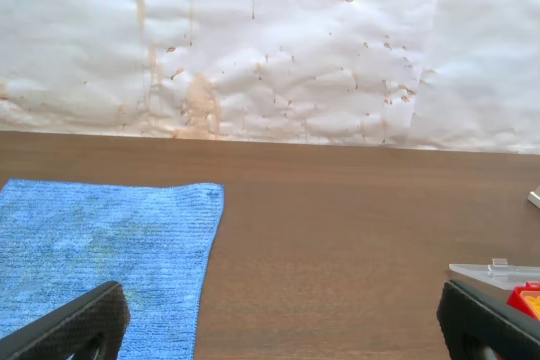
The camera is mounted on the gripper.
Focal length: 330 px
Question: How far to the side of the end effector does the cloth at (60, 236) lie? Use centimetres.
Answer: Left 25.2 cm

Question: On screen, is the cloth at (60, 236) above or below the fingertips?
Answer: Above

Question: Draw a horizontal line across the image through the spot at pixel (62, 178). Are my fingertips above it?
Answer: No

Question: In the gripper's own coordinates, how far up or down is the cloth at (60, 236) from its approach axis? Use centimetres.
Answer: Down 14.0 cm

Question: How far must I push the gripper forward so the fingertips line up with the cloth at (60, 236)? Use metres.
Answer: Around 0.205 m

